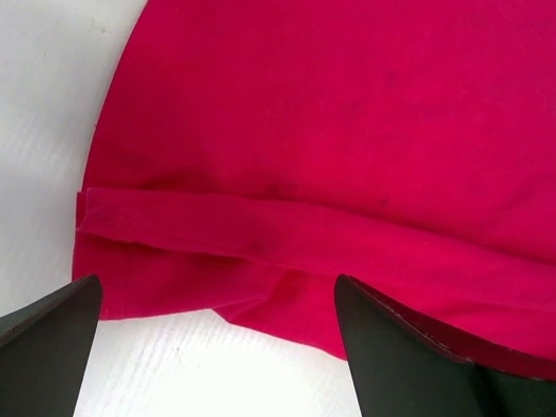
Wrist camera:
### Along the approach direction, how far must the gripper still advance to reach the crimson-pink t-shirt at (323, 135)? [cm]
9.1

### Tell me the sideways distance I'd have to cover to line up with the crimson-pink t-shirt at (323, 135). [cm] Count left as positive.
-5.3

